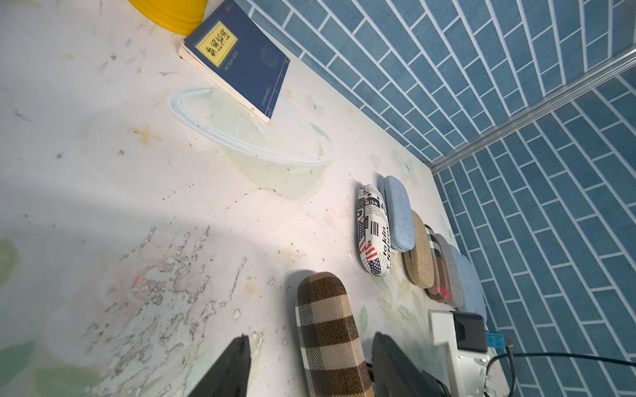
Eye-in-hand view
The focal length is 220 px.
If you measured straight from the raised lid at (327, 330) to the point at (473, 369) with a ruler, what would you get in inches? 5.7 inches.
What is the depth value of the raised lid at (327, 330) in inches? 7.7 inches.
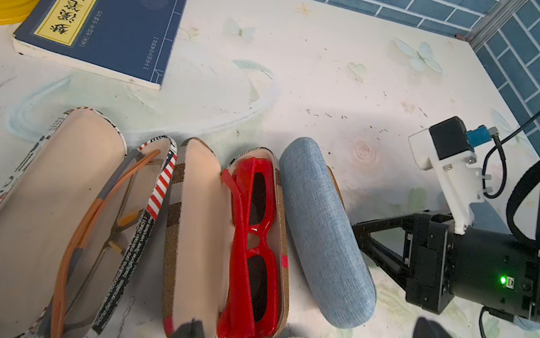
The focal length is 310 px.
If you measured straight from the tartan case at (190, 228) to the point at (153, 196) with a ruler, what would you get in inches? 1.4 inches.
What is the depth value of the point at (123, 305) in inches? 10.2 inches.
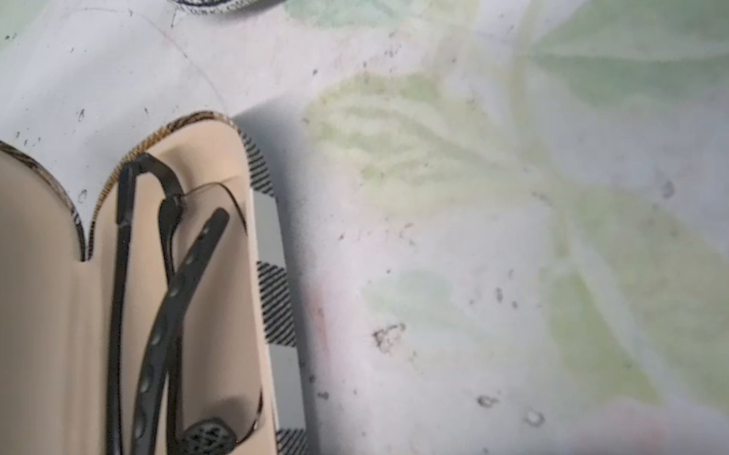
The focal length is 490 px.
If you measured straight from the spectacles at (146, 364) to the point at (207, 238) with a ruler, what would you get in inches? 1.2 inches.
What is the depth value of the spectacles at (146, 364) in inches? 4.1 inches.
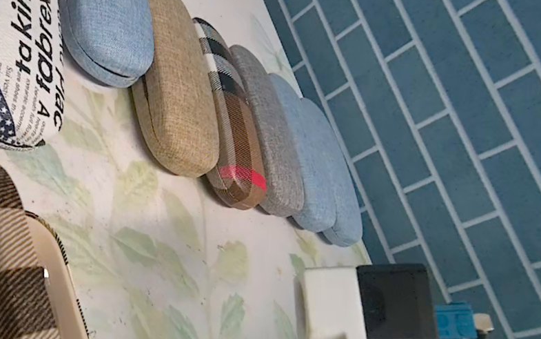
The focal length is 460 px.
If you measured straight from the point at (22, 34) to the point at (431, 305) with a ruler, what would you get in inches? 8.1 inches.
What is the depth value of the point at (349, 157) in inches? 28.4 inches.
